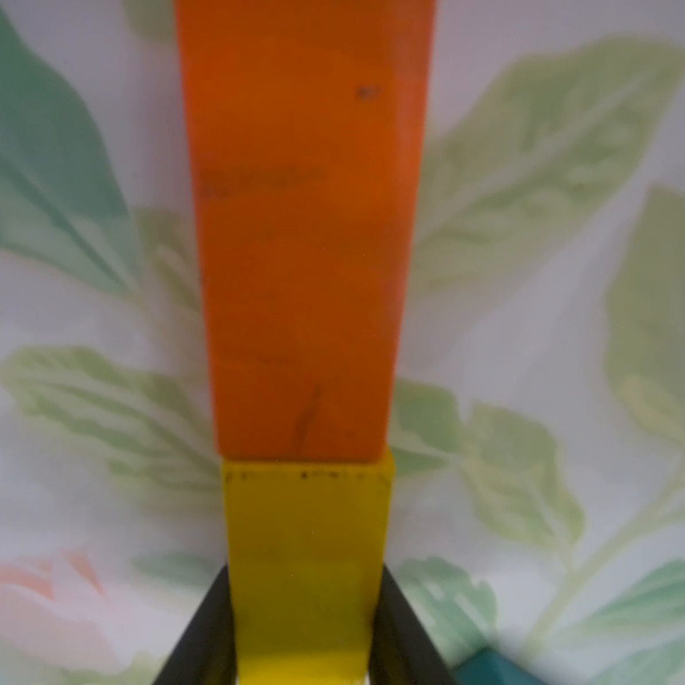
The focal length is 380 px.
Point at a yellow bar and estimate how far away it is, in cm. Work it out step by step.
Position in the image: (307, 564)
Endpoints: (229, 575), (383, 566)
Apparent span = sqrt((383 - 229)^2 + (575 - 566)^2) = 154 px
Real span: about 3.0 cm
Distance = focal length * real span / apparent span = 380 * 3.0 / 154 = 7.4 cm
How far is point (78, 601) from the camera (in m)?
0.099
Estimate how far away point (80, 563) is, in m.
0.094
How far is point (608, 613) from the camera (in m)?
0.105
